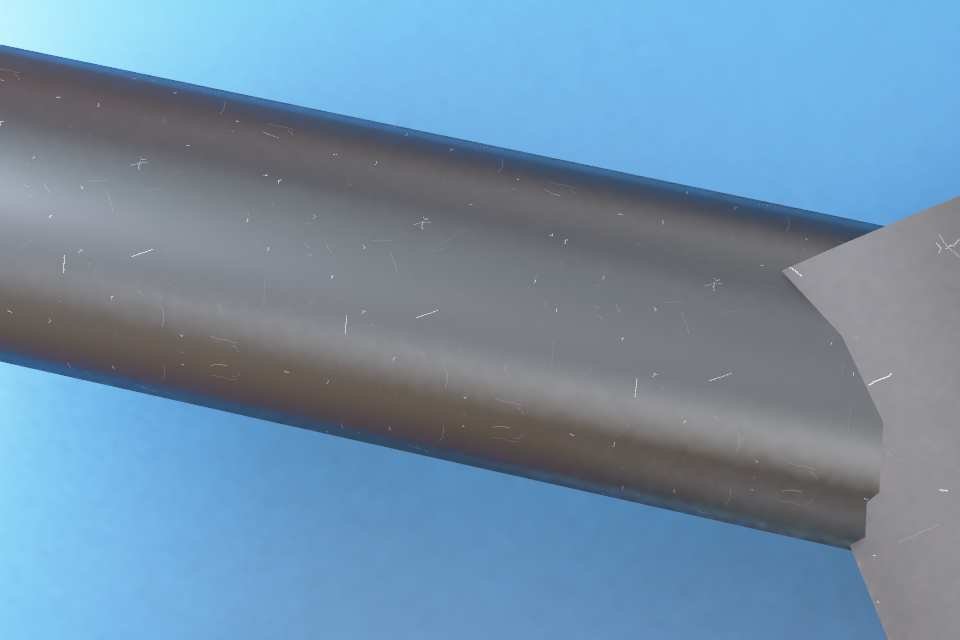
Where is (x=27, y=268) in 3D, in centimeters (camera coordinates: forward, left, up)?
(58.4, 9.1, 1.0)

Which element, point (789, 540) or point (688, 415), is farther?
point (789, 540)

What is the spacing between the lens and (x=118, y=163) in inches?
22.90

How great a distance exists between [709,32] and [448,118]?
8.4cm

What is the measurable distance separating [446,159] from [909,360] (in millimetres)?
103

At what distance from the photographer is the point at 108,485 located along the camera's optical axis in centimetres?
88.4

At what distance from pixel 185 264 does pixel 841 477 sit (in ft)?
0.445

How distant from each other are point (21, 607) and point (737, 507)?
0.364m

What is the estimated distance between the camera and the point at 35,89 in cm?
59.3

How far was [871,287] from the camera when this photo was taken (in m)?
0.551

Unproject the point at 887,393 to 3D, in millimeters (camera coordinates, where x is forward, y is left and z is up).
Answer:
(553, -78, -14)

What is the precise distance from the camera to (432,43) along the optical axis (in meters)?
0.890

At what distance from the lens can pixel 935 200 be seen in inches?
34.87

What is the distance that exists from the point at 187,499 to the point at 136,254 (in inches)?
12.35

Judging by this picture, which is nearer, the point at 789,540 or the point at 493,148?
the point at 493,148

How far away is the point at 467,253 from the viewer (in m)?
0.569

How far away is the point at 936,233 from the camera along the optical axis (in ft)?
1.787

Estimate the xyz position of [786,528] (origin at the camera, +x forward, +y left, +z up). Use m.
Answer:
(0.582, -0.061, -0.042)

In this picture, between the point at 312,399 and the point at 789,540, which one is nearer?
the point at 312,399

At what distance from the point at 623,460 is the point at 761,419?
3.0 cm

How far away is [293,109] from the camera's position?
0.601 metres
